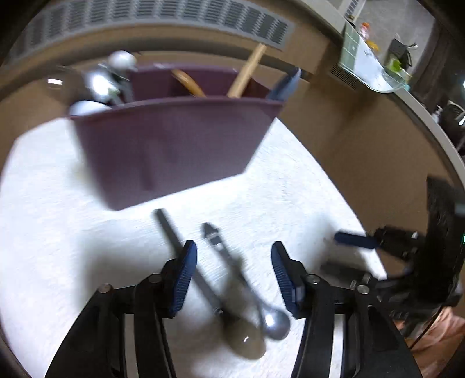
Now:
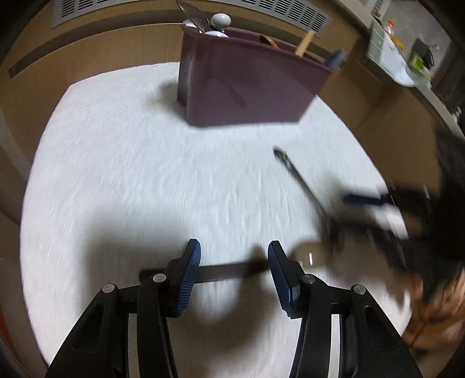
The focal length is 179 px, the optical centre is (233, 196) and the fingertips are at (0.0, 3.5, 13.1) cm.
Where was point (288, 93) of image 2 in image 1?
[221, 147]
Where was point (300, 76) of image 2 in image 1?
[235, 122]
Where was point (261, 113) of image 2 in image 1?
[188, 178]
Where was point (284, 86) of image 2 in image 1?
[214, 138]
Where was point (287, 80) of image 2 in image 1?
[216, 133]
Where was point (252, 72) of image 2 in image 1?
[158, 136]
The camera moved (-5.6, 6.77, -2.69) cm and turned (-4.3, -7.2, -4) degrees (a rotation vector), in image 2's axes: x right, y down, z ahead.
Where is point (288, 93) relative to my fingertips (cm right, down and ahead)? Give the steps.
Same point in image 1: (221, 147)
Lens distortion: too large to triangulate
Estimated depth ≈ 18.8 cm
Right of the camera ≈ 6.8 cm
Down from the camera ≈ -12.7 cm
Offset = (right, down, depth) − fingertips = (6.8, -12.7, 18.8) − (0.0, 3.5, 13.1) = (6.8, -16.2, 5.7) cm
Between the fingers? no
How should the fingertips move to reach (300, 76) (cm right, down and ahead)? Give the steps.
Same point in image 1: (235, 122)
Lens distortion: too large to triangulate
Estimated depth ≈ 16.6 cm
Right of the camera ≈ 8.0 cm
Down from the camera ≈ -14.2 cm
Offset = (right, down, depth) − fingertips = (8.0, -14.2, 16.6) − (0.0, 3.5, 13.1) = (8.0, -17.7, 3.5) cm
Between the fingers? no
